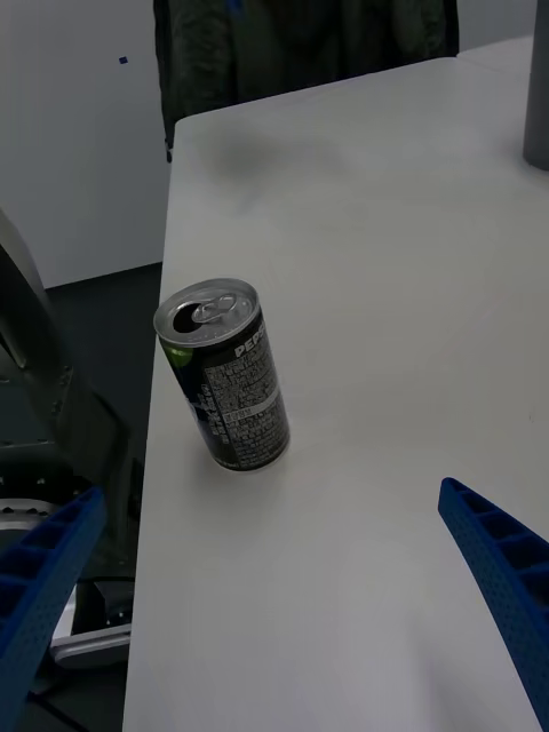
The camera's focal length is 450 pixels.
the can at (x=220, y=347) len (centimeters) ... 10.8
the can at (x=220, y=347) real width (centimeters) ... 4.6
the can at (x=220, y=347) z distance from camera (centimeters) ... 20.0
